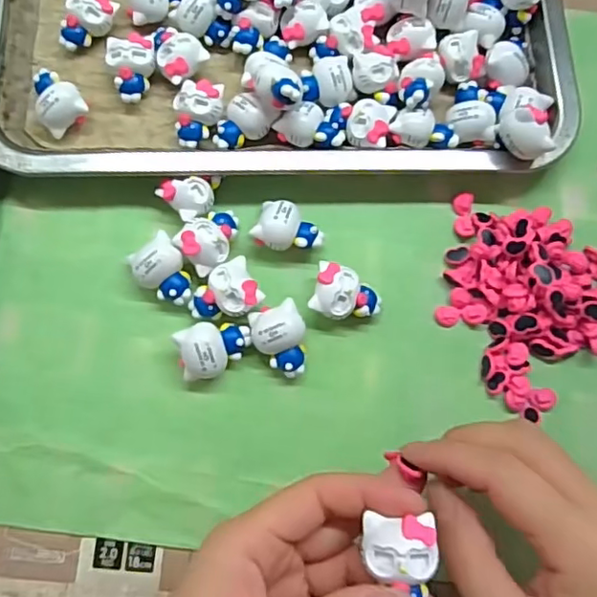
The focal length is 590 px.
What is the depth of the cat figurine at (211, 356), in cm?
28.0
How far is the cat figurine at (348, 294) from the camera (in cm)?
28.8
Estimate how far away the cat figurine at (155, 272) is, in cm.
28.9
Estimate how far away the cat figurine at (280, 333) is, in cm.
28.1
